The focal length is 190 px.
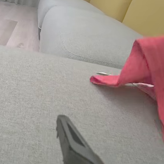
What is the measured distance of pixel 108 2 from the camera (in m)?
2.099

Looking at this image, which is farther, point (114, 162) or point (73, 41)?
point (73, 41)

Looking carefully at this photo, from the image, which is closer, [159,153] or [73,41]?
[159,153]

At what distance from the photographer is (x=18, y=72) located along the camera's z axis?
0.323 m

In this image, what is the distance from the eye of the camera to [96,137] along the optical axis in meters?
0.246

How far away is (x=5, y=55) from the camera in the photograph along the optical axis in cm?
38.0

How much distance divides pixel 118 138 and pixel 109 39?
0.629m

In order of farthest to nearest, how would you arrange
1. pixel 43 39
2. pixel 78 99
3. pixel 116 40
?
pixel 43 39 → pixel 116 40 → pixel 78 99

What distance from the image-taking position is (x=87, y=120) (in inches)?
10.59

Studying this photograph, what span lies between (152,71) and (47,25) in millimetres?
1016

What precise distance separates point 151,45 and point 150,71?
0.115 feet

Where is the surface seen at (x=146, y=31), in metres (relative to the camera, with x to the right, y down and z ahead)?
(0.373, -0.303, 1.381)

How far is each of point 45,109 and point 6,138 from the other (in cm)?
7.5

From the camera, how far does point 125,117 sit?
1.003 feet

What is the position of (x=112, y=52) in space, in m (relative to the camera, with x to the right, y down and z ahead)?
(0.099, -0.102, 0.749)

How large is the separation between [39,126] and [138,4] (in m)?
1.535

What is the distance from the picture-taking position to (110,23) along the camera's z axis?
4.148ft

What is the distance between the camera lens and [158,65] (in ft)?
1.010

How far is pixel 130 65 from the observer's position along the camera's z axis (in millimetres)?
326

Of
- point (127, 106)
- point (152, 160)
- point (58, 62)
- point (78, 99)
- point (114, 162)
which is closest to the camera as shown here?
point (114, 162)

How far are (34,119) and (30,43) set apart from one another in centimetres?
153.5

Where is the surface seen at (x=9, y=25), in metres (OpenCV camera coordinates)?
(-0.752, -0.615, 2.002)

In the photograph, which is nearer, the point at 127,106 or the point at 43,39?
the point at 127,106
